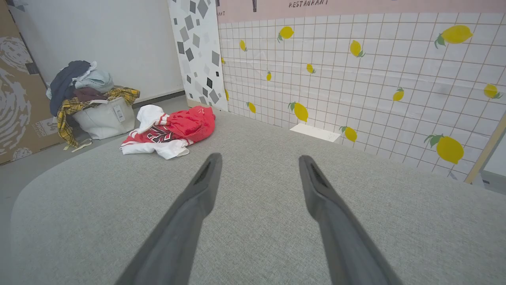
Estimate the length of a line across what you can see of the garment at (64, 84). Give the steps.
Physical span ≈ 33.8 cm
Edge pixels: (50, 111), (78, 60)
Span in the image = √((78 − 50)² + (111 − 60)²) = 58 px
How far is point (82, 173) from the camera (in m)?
0.364
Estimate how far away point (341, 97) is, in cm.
81.7
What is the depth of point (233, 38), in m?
1.068
